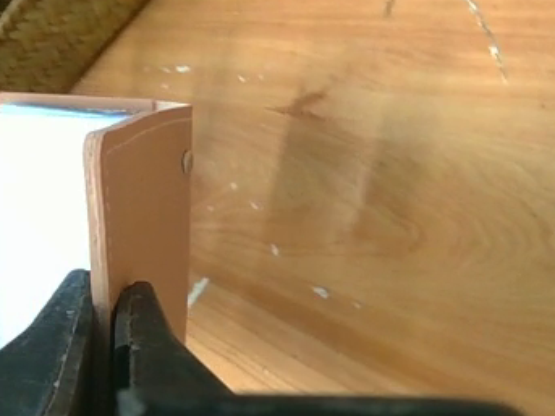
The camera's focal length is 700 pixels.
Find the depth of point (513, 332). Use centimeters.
The depth is 21.7 centimeters.
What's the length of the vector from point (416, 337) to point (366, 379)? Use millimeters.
Roughly 24 millimeters.
